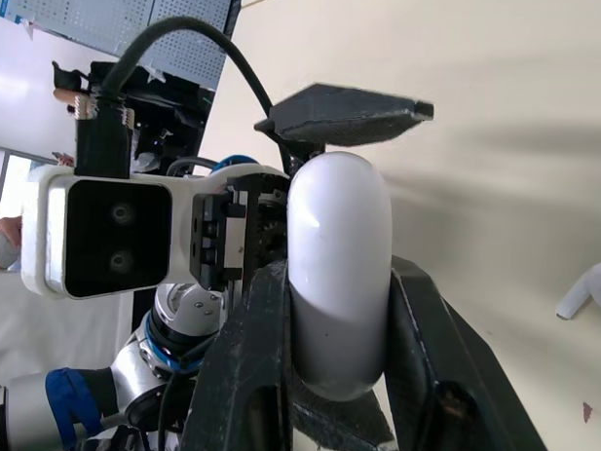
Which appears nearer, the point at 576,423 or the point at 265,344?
the point at 265,344

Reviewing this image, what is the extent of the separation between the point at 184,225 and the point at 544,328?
16.4 cm

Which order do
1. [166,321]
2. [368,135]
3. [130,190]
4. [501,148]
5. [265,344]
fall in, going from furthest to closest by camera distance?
[166,321], [501,148], [130,190], [368,135], [265,344]

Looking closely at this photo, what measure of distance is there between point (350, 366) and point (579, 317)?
0.136 meters

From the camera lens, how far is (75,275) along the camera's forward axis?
0.132 meters

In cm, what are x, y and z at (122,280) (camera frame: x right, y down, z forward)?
(-6.8, 2.1, 14.4)

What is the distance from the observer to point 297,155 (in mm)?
159

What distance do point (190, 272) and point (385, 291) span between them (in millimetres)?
110

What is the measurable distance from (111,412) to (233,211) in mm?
268

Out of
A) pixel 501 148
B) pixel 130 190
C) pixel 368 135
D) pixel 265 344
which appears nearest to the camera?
pixel 265 344

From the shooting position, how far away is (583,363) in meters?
0.150

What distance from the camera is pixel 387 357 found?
77 millimetres

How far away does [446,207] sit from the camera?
0.221 metres

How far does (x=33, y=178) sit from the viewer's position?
132 millimetres

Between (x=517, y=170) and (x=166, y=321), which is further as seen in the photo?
(x=166, y=321)

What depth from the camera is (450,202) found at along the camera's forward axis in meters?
0.220

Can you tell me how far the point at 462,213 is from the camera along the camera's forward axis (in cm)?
21.2

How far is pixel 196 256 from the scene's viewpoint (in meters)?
0.157

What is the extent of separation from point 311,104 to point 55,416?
32.5 centimetres

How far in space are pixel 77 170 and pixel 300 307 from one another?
109 mm

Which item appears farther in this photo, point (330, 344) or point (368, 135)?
point (368, 135)

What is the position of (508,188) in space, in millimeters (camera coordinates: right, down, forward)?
(106, -19, 192)

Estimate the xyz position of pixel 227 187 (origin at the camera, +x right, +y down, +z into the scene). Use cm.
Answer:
(-3.2, -1.6, 16.5)
